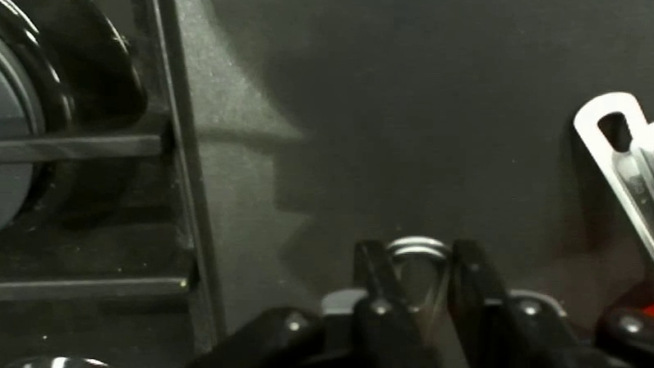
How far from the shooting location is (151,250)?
31.8 cm

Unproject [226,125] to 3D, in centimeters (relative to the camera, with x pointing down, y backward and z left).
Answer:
(-2.1, -21.8, 3.6)

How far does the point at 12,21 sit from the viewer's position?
0.822ft

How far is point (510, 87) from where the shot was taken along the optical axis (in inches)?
8.29

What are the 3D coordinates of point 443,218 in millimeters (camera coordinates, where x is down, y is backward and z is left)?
(13, -231, -44)

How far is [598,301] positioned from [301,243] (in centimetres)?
12.2

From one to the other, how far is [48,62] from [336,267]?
151 mm

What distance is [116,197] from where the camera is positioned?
304 mm

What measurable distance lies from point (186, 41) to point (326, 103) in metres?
0.05

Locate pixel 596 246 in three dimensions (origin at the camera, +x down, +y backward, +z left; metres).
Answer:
(0.024, -0.234, -0.104)

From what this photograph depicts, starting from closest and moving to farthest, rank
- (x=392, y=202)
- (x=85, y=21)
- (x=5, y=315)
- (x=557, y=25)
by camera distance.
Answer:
(x=557, y=25) → (x=392, y=202) → (x=85, y=21) → (x=5, y=315)

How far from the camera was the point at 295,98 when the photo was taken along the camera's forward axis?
0.21m

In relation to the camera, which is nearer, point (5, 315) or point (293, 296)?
point (293, 296)

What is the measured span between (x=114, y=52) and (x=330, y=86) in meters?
0.11

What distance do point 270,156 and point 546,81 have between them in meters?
0.10

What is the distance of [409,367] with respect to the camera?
98 millimetres

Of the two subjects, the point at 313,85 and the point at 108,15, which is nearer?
the point at 313,85

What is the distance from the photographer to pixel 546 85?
21.0cm

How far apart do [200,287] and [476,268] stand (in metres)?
0.13

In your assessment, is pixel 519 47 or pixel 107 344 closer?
pixel 519 47

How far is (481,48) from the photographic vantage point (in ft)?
0.68

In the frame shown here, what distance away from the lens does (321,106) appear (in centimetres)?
21.5

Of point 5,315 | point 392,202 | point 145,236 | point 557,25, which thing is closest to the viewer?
point 557,25
